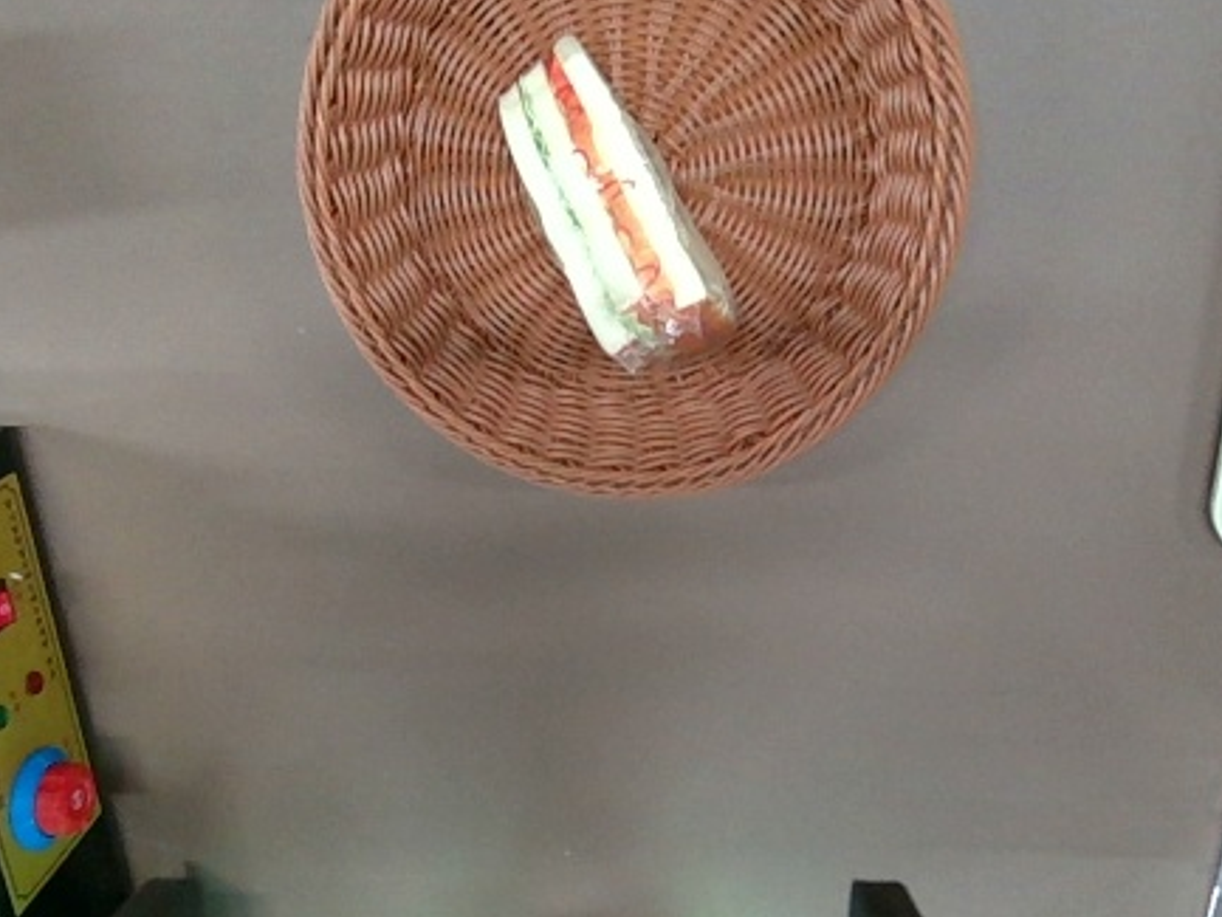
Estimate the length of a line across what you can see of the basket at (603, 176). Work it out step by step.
Real size ~ 29.1 cm
Endpoints: (300, 176), (966, 176)
Size in pixels = 966 - 300 = 666 px
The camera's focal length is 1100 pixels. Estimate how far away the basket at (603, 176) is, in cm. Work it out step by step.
Depth = focal length * real size / size in pixels = 1100 * 29.1 / 666 = 48.1 cm
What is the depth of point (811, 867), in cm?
68.6
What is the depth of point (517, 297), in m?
0.544
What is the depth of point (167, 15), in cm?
51.4
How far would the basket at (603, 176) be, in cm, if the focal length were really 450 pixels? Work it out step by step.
Depth = focal length * real size / size in pixels = 450 * 29.1 / 666 = 19.7 cm
